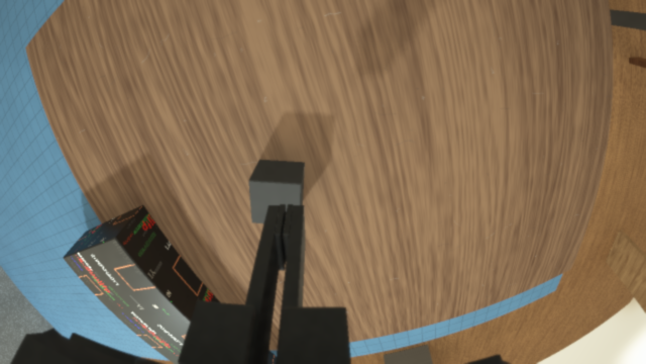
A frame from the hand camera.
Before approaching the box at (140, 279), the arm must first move 4 inches to the left and 3 inches down.
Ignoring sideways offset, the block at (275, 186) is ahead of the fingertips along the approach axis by 1 inch.
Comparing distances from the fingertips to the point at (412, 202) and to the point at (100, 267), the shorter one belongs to the point at (412, 202).
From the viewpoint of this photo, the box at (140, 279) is 6 inches away.
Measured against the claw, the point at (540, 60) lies right.
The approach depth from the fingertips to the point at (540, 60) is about 2 inches.
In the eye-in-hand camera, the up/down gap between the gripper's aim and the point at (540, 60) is 3 inches up.
